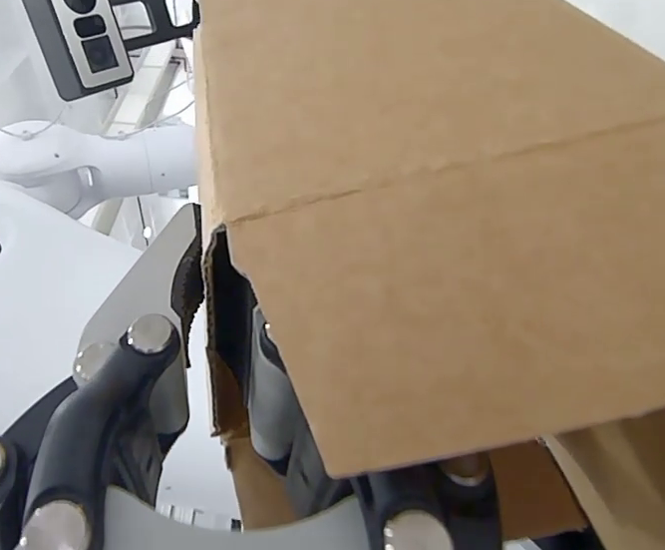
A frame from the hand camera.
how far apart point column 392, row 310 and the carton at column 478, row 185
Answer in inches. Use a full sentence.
The distance of point column 392, row 310 from the carton at column 478, row 185 is about 1.0 inches.
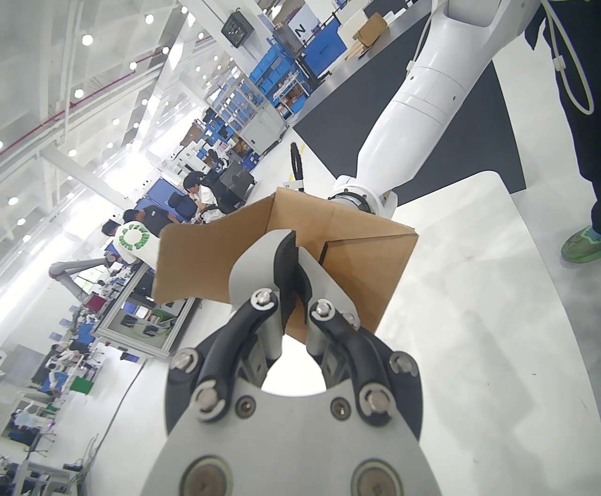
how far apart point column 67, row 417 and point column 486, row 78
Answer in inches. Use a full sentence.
The distance of point column 67, row 417 from point column 486, row 78 is about 358.9 inches.
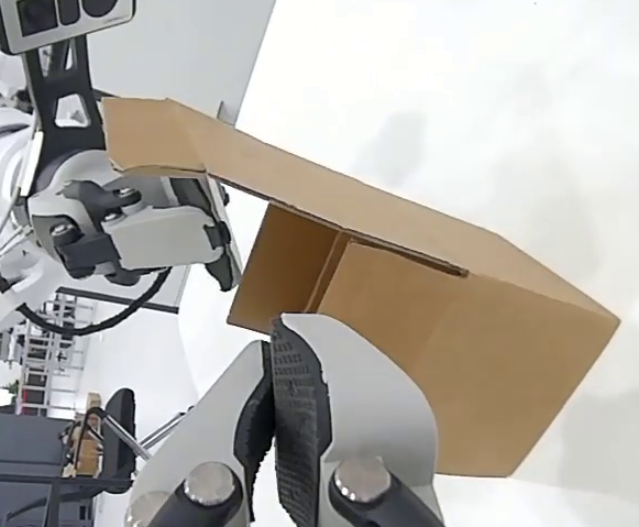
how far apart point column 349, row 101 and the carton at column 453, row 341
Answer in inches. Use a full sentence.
The distance of point column 349, row 101 from the carton at column 453, row 341 is about 12.1 inches.
